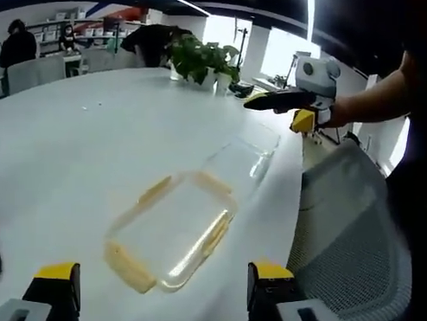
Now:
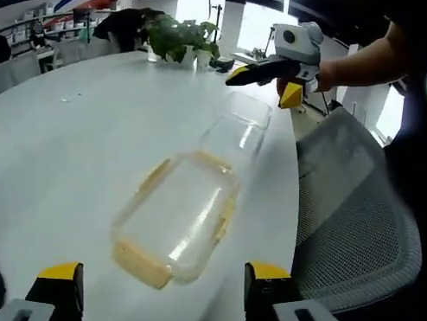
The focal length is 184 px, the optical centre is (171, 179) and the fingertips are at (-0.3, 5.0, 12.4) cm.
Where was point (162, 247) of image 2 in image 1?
[153, 256]
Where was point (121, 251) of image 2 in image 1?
[114, 253]
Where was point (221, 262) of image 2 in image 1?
[206, 277]
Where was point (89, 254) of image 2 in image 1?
[84, 254]
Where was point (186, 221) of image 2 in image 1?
[180, 236]
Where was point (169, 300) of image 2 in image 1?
[152, 305]
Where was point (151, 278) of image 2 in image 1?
[137, 281]
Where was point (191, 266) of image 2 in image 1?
[176, 277]
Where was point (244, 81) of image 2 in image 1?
[262, 106]
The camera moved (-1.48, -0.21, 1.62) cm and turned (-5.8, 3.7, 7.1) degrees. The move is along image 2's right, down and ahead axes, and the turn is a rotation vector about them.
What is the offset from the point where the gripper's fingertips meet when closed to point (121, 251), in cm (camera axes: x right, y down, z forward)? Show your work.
In image 1: (114, 253)
Lens distortion: too large to triangulate
Depth ≈ 17.4 cm
Right of the camera ≈ -5.2 cm
Down from the camera ≈ 7.3 cm
Offset = (right, down, depth) - fingertips = (-5.2, 7.3, 17.4) - (-0.3, 5.0, 12.4) = (-4.9, 2.3, 5.0) cm
Between the fingers? no
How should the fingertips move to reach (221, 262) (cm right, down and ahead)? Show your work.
In image 1: (206, 277)
Lens distortion: noticeable, but triangulation still works here
Without the rotation = (206, 277) rotated by (5.8, -3.7, -7.1) degrees = (203, 249)
Shift in x = 203 - 221 = -18 px
Pixels from centre = 203 - 171 = 32 px
Depth = (focal length * move right - pixels from centre * move ahead) / shift = (184 * (-1.48) - 32 * 1.62) / (-18) = (-272.32 - 51.84) / (-18) = -324.16 / (-18) = 18.0 cm
Right of the camera ≈ 5.4 cm
Down from the camera ≈ 9.0 cm
Offset = (right, down, depth) - fingertips = (5.4, 9.0, 18.0) - (-0.3, 5.0, 12.4) = (5.7, 4.0, 5.6) cm
Between the fingers? no
